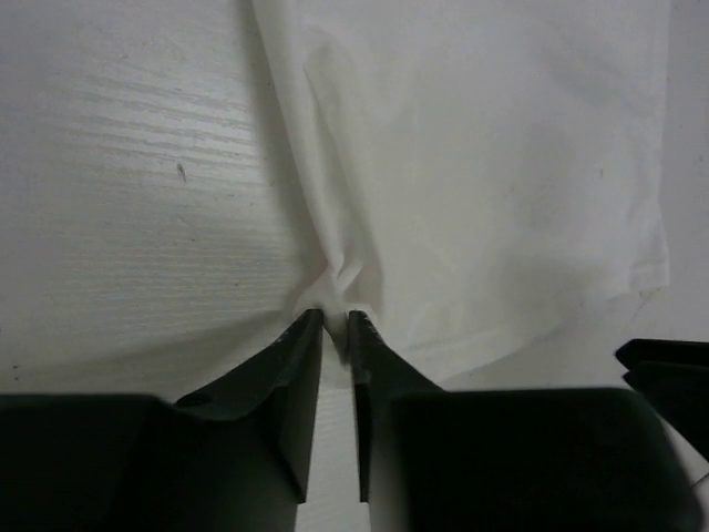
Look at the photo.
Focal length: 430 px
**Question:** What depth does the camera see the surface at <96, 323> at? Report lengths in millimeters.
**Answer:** 123 mm

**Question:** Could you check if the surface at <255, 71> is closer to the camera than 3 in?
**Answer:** No

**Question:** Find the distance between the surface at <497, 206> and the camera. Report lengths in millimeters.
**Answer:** 222 mm

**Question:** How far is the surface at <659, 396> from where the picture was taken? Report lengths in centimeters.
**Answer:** 17.7 cm

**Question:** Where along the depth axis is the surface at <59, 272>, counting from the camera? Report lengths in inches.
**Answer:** 4.6 in

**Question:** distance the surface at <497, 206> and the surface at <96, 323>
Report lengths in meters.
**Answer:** 0.186 m

